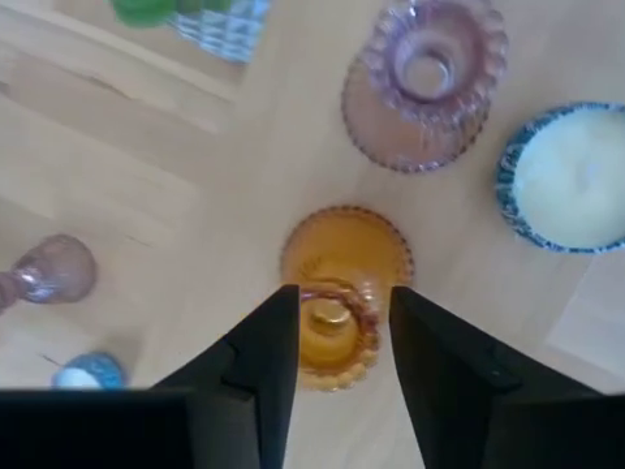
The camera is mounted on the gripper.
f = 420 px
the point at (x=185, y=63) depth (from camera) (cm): 37
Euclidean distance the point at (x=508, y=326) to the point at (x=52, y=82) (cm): 43
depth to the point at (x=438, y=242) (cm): 21
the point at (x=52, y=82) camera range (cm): 40
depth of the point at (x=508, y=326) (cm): 21
